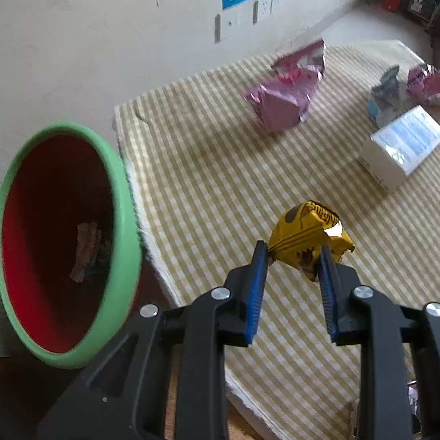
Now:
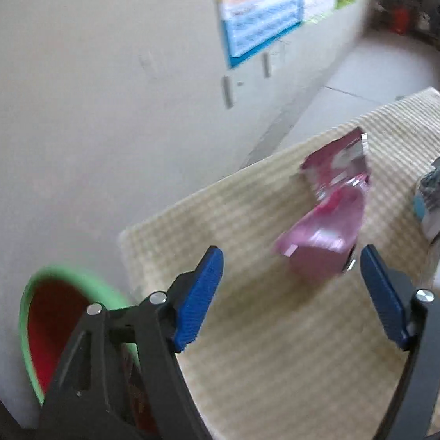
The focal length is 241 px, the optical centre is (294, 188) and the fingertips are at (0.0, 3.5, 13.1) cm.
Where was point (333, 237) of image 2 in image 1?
[290, 96]
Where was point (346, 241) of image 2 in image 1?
[300, 100]
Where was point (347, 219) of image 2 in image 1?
[302, 89]
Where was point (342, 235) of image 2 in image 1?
[297, 97]
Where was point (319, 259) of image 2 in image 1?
[277, 106]
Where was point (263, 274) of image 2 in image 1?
[233, 127]
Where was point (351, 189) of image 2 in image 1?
[308, 71]
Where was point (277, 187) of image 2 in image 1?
[251, 75]
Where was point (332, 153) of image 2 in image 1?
[298, 56]
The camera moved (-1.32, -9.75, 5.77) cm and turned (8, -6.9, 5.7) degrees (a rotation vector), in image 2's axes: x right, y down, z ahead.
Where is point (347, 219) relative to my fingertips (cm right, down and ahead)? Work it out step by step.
Same point in image 1: (302, 89)
Lens distortion: too large to triangulate
Estimated depth ≈ 19.1 cm
Right of the camera = (x - centre x) × depth / focal length = (347 - 294) × 19.1 / 241 = 4.2 cm
Down from the camera = (y - centre y) × depth / focal length = (219 - 188) × 19.1 / 241 = 2.5 cm
From the fingertips = (right, down, depth) - fingertips = (4.2, 2.5, 19.1) - (0.0, 3.5, 13.1) = (4.2, -1.0, 6.0) cm
Between the fingers? no
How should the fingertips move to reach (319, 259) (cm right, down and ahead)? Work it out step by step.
Same point in image 1: (277, 106)
Lens distortion: small
With the camera's turn undone = (277, 106) rotated by (-8, 6.9, -5.7) degrees = (300, 143)
Parallax in y = 143 - 259 = -116 px
Pixels from centre = 143 - 188 = -45 px
Depth = (focal length × move down - pixels from centre × move ahead) / parallax = (241 × (-9.75) - (-45) × 5.77) / (-116) = (-2349.75 - (-259.65)) / (-116) = -2090.1 / (-116) = 18.0 cm
Right of the camera ≈ 2.0 cm
Down from the camera ≈ 5.5 cm
From the fingertips = (right, down, depth) - fingertips = (2.0, 5.5, 18.0) - (0.0, 3.5, 13.1) = (2.0, 2.0, 4.9) cm
Between the fingers? no
